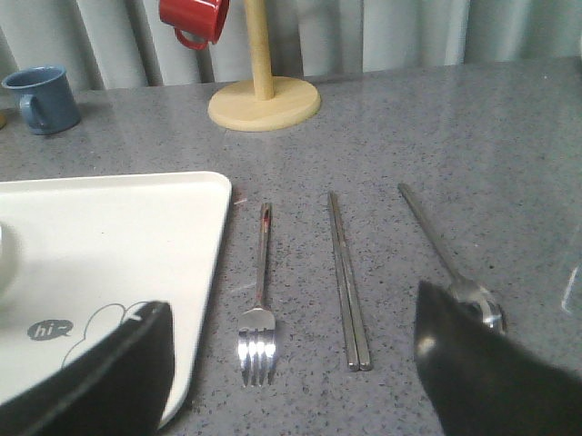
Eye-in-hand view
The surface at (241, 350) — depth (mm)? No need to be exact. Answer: 291 mm
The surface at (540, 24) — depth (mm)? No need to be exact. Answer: 640 mm
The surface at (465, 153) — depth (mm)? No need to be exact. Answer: 462 mm
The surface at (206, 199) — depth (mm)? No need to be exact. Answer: 430 mm
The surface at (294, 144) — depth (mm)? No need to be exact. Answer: 506 mm
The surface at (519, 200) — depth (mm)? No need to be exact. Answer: 394 mm
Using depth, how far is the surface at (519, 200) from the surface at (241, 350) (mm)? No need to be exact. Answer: 273 mm
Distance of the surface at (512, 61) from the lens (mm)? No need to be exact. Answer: 646 mm
